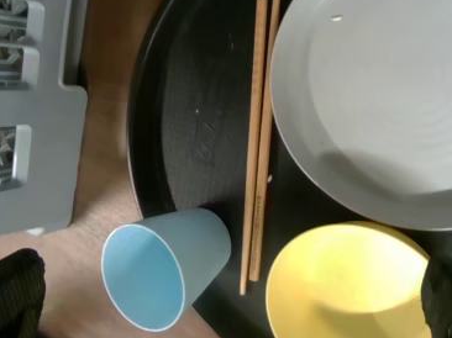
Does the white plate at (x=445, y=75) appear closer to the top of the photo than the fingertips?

yes

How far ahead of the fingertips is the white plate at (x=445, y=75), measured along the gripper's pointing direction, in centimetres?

16.7

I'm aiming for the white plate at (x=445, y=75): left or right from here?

right

